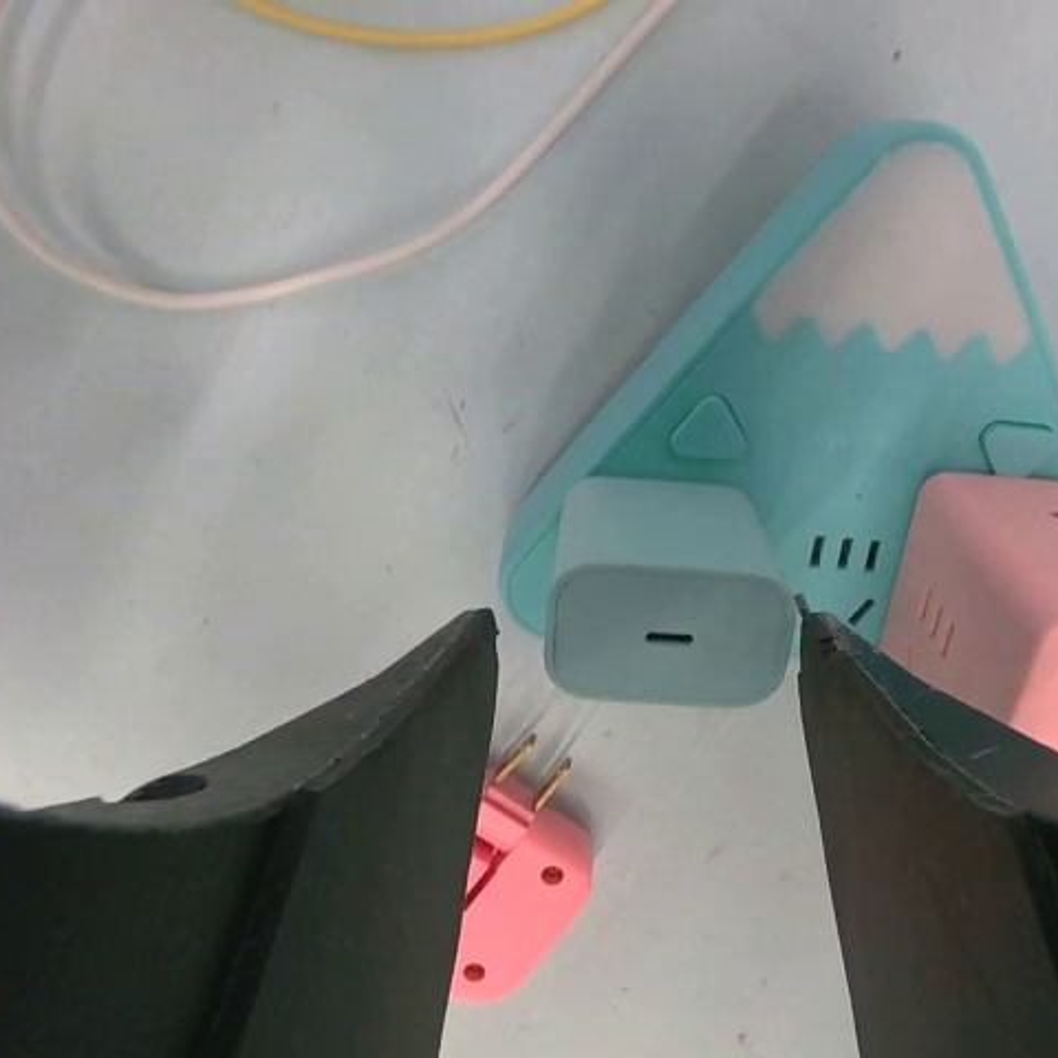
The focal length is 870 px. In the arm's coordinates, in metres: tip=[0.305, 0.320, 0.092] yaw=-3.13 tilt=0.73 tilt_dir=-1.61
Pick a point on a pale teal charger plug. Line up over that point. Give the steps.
Pale teal charger plug: at (671, 611)
Where the gripper would land: (646, 632)
Offset right in the picture ≈ 0.004 m
Offset up in the picture ≈ 0.006 m
Picture right, in the arm's axes = (cos(yaw), sin(yaw)) = (cos(-3.13), sin(-3.13)) = (-1.000, -0.012)
Picture up, in the arm's axes = (-sin(yaw), cos(yaw)) = (0.012, -1.000)
Move = offset right * picture right + offset up * picture up = 0.004 * (-1.000, -0.012) + 0.006 * (0.012, -1.000) = (-0.004, -0.006) m
Target = tip + move = (0.305, 0.320) + (-0.004, -0.006) = (0.301, 0.314) m
Length of the move = sqrt((-0.004)^2 + (-0.006)^2) = 0.007 m
Lined up before the move (within 0.02 m)? 0.007 < 0.02, so yes
